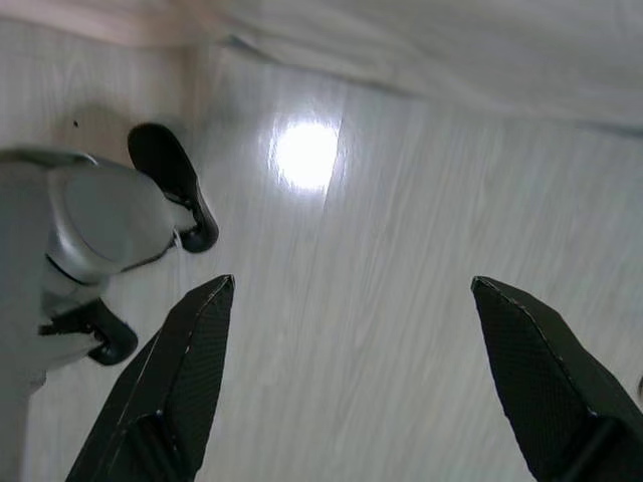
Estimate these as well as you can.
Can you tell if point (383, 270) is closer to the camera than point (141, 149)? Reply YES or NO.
NO

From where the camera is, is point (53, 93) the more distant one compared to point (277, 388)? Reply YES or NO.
NO

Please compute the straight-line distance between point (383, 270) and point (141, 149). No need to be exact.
41 cm

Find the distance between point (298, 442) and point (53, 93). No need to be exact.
67 cm

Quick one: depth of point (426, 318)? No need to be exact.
71 cm

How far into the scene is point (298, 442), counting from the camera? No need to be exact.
74 cm

